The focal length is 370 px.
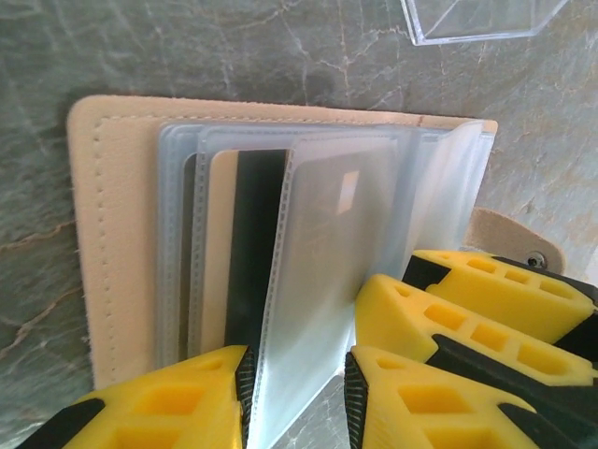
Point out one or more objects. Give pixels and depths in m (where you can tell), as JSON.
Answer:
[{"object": "clear sleeve", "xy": [321, 253]}, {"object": "holder", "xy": [112, 235], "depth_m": 0.073}, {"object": "desk", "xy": [188, 47], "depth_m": 0.070}, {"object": "card", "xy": [255, 243], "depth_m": 0.089}]

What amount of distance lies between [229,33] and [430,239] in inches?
4.40

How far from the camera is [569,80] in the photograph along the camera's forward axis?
0.20m

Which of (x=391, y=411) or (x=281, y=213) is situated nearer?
(x=391, y=411)

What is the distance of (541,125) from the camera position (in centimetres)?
20.3

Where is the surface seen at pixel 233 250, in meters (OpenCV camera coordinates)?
(-0.014, 0.006, 0.085)

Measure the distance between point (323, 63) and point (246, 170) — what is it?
36mm

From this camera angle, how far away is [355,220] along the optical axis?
11.0cm

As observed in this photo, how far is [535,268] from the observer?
0.464ft

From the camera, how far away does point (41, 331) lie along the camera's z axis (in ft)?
0.24

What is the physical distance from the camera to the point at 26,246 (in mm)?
66

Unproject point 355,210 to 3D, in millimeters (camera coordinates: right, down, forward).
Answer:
(18, -4, 108)

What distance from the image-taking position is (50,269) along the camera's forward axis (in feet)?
0.23

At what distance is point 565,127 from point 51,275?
28.0cm

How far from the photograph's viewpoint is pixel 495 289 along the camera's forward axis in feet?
0.42

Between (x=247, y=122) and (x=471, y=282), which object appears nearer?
(x=247, y=122)

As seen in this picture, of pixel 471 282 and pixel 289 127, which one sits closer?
pixel 289 127
